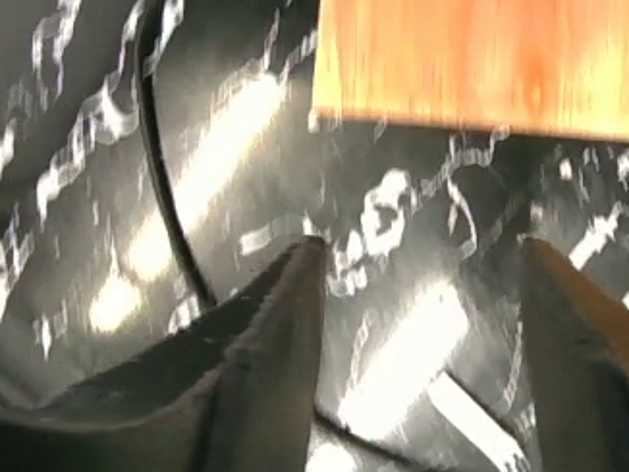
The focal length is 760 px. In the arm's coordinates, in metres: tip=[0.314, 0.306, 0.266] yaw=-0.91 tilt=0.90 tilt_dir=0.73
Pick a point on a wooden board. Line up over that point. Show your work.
Wooden board: pixel (485, 2)
Going straight down, the gripper lands at: (469, 204)
Gap right in the picture ≈ 0.010 m
Gap up in the picture ≈ 0.102 m
Picture right, in the arm's axes = (cos(yaw), sin(yaw)) = (cos(-0.91), sin(-0.91)) = (0.614, -0.790)
Picture up, in the arm's axes = (-sin(yaw), cos(yaw)) = (0.790, 0.614)
Move = gap right × picture right + gap up × picture up = 0.010 × (0.614, -0.790) + 0.102 × (0.790, 0.614) = (0.087, 0.055) m
New position = tip + move = (0.314, 0.306) + (0.087, 0.055) = (0.401, 0.361) m
Distance to move = √(0.087² + 0.055²) = 0.103 m
Lined up already (within 0.02 m)? 0.103 ≥ 0.02, so no
